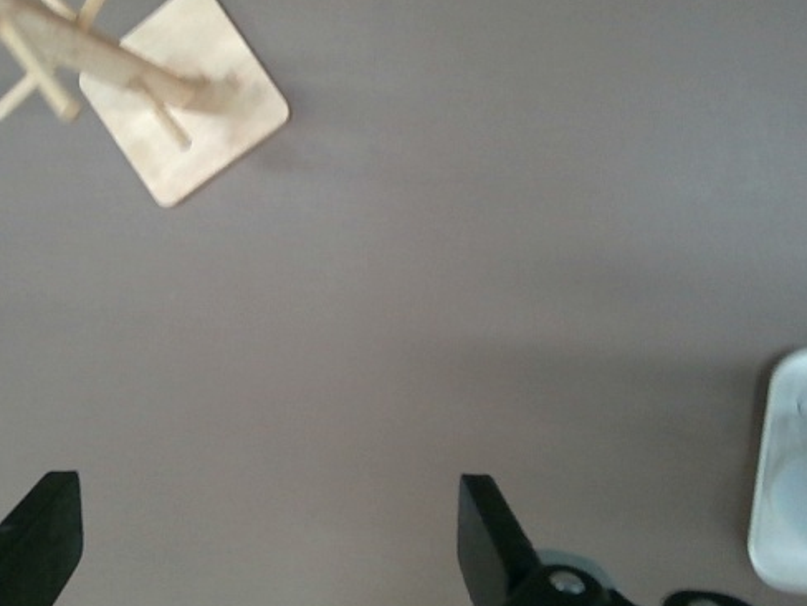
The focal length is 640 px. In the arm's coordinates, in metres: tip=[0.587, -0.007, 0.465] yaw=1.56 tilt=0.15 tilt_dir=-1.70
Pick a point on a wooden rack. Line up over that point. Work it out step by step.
Wooden rack: at (131, 70)
Spot straight below the gripper: (373, 296)
Offset right in the picture ≈ -0.173 m
Offset up in the picture ≈ 0.191 m
Picture right, in the arm's axes = (cos(yaw), sin(yaw)) = (cos(1.56), sin(1.56)) = (0.011, 1.000)
Picture up, in the arm's axes = (-sin(yaw), cos(yaw)) = (-1.000, 0.011)
Move = offset right × picture right + offset up × picture up = -0.173 × (0.011, 1.000) + 0.191 × (-1.000, 0.011) = (-0.193, -0.171) m
Target = tip + move = (0.587, -0.007) + (-0.193, -0.171) = (0.394, -0.178) m
Distance to move = √((-0.193)² + (-0.171)²) = 0.258 m
Lined up before moving (within 0.02 m)? 0.258 ≥ 0.02, so no
